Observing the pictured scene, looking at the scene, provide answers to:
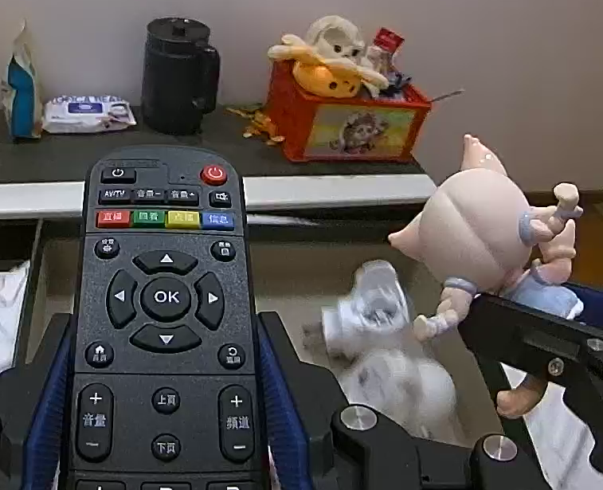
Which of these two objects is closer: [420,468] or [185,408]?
[420,468]

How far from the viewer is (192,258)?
119 millimetres

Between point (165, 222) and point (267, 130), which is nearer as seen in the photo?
point (165, 222)

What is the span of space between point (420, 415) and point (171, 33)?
86.5cm

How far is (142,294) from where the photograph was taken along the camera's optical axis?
111mm

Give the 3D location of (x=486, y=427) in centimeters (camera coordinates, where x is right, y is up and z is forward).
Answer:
(12.7, -11.7, 29.0)

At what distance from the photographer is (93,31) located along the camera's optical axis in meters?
0.91

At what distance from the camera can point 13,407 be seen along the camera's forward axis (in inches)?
2.97

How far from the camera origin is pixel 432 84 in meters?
1.35

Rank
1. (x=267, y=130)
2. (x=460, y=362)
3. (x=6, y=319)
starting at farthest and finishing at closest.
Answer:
1. (x=267, y=130)
2. (x=460, y=362)
3. (x=6, y=319)

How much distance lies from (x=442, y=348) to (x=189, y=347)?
0.900 feet

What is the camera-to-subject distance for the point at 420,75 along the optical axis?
4.316 feet

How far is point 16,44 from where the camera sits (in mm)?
751

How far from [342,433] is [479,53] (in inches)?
58.63

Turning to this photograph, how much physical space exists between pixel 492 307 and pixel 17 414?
0.426 ft

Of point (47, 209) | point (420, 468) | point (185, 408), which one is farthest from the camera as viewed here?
point (47, 209)

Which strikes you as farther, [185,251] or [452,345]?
[452,345]

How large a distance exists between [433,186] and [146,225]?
1077mm

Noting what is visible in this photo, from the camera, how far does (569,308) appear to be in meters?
0.15

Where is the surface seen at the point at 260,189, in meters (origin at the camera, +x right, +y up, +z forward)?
(-0.079, 0.109, 0.959)

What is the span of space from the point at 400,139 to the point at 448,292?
40.11 inches

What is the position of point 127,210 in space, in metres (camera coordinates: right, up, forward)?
(-0.045, 0.009, 0.122)

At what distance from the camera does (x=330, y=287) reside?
371 mm
